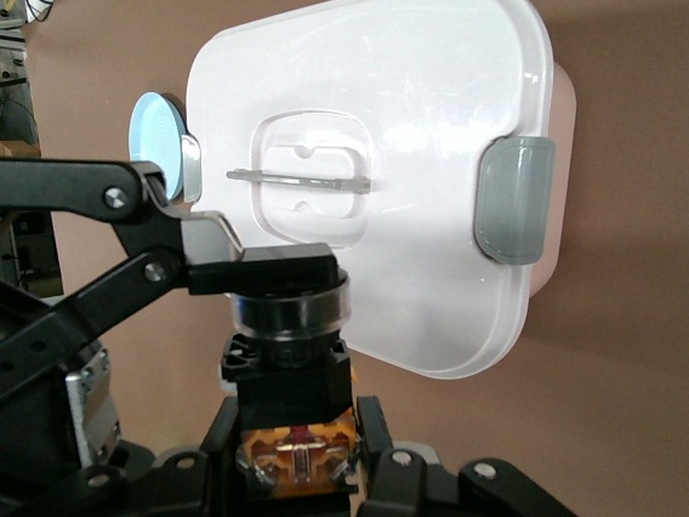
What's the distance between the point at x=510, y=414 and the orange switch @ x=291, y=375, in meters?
0.373 m.
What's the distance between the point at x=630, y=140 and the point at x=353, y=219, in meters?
0.207 m.
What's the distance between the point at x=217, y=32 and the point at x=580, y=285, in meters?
0.566 m.
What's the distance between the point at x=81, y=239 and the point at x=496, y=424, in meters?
1.085 m.
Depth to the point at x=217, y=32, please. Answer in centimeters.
64.4 cm.
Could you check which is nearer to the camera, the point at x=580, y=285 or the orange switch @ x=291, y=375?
The orange switch @ x=291, y=375.
